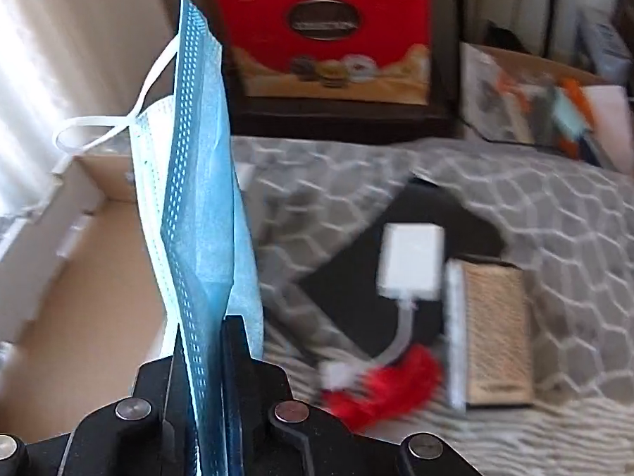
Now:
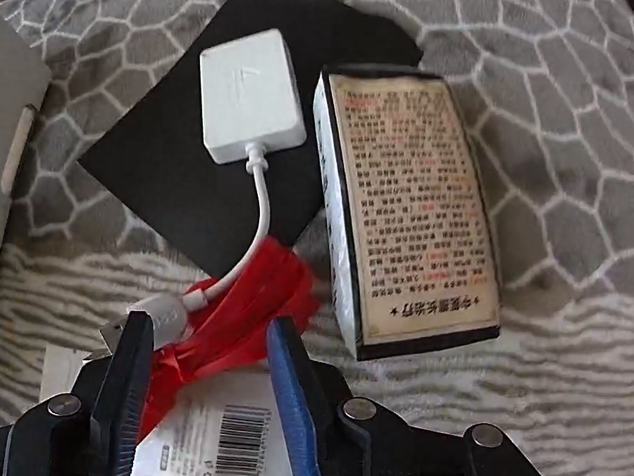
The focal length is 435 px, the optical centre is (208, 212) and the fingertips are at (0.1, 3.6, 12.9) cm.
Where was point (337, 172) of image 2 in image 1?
[459, 315]
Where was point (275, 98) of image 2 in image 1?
[425, 266]
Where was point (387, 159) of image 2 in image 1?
[485, 310]
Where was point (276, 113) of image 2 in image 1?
[424, 275]
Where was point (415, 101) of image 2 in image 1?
[503, 280]
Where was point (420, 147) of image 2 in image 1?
[502, 305]
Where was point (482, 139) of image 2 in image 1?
[534, 303]
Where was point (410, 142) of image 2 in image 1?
[497, 302]
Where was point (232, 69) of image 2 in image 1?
[402, 243]
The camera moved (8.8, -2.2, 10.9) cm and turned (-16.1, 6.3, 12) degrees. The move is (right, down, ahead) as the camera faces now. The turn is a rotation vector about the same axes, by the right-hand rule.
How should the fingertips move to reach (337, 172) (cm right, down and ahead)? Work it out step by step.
Same point in image 1: (459, 315)
Lens distortion: too large to triangulate
Depth by eye ≈ 13.7 cm
Right of the camera = (x − centre x) × depth / focal length = (337 − 208) × 13.7 / 435 = 4.1 cm
Down from the camera = (y − centre y) × depth / focal length = (172 − 212) × 13.7 / 435 = -1.3 cm
Offset = (right, down, depth) − fingertips = (4.1, -1.3, 13.7) − (0.1, 3.6, 12.9) = (4.0, -4.9, 0.8) cm
Is that point where the fingertips would close? no
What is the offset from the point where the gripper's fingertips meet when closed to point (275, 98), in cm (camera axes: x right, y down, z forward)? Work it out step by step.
Same point in image 1: (425, 266)
Lens distortion: too large to triangulate
Depth by eye ≈ 16.6 cm
Right of the camera ≈ 2.7 cm
Down from the camera ≈ -4.5 cm
Offset = (right, down, depth) − fingertips = (2.7, -4.5, 16.6) − (0.1, 3.6, 12.9) = (2.6, -8.1, 3.7) cm
Is that point where the fingertips would close? no
